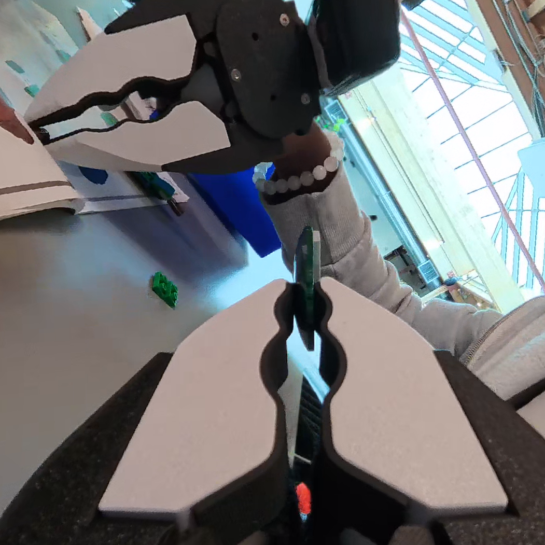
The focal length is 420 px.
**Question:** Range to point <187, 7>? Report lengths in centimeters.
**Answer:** 22.8

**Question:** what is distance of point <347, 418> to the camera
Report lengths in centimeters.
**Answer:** 7.5

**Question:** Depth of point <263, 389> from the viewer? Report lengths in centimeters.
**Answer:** 8.4

